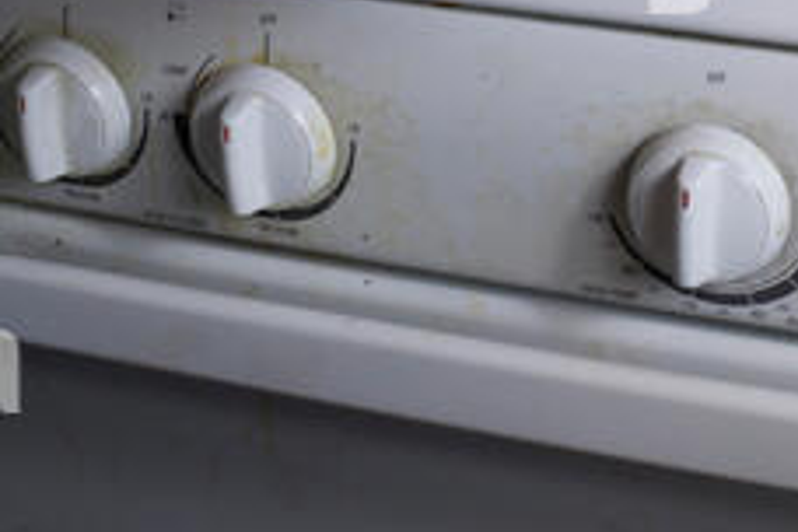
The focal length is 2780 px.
From where this photo was taken, how far away is the stove knob near 705,208? [millimetres] Answer: Roughly 800 mm
How much is the width of the stove knob near 705,208? [millimetres] Answer: Roughly 46 mm
